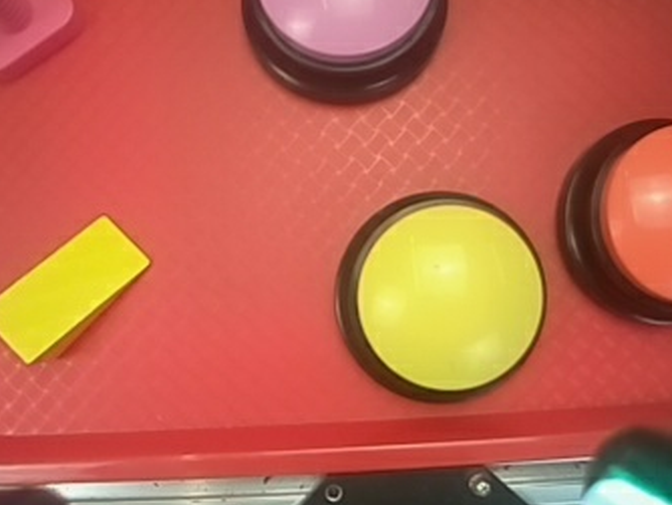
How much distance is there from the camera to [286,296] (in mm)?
287

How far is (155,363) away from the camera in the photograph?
0.284m

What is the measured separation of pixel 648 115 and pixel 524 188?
6.8 cm

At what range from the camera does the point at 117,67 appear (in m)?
0.299

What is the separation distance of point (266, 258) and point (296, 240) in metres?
0.015

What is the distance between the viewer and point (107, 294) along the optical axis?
0.275m

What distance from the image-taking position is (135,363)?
28.4cm

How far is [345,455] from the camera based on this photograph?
26.6cm

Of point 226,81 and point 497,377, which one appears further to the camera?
point 226,81

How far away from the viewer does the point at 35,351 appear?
263 millimetres

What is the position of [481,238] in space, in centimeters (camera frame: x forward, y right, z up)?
(25.4, 5.6, 0.6)

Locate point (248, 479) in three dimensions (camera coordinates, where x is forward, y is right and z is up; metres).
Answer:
(0.277, -0.037, -0.096)

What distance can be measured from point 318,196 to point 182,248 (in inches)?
2.50

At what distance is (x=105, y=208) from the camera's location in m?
0.291

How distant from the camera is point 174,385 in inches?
11.14

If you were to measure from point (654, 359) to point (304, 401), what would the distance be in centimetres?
15.5

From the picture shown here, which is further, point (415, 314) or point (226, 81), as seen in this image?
point (226, 81)

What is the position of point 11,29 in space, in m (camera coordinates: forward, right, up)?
(0.283, -0.138, 0.095)

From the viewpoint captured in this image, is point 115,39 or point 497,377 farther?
point 115,39

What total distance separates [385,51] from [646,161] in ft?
0.365

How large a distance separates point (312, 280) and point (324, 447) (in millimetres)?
71
